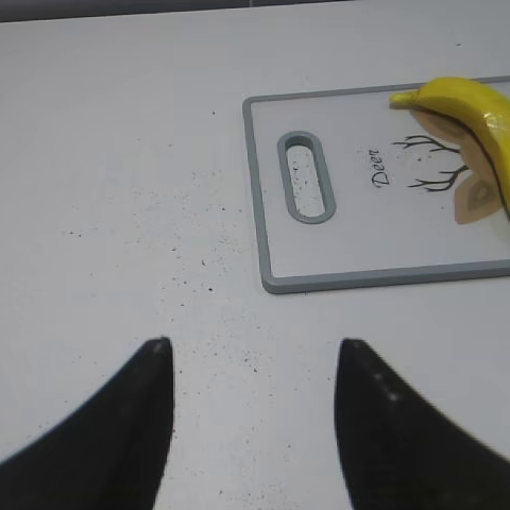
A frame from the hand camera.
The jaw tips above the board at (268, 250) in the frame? no
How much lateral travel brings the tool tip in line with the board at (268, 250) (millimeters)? 14 to the right
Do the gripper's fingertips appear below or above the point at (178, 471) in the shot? above
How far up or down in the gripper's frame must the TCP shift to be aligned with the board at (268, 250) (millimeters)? 77 down
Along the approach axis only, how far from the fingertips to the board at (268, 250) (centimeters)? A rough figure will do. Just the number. 28
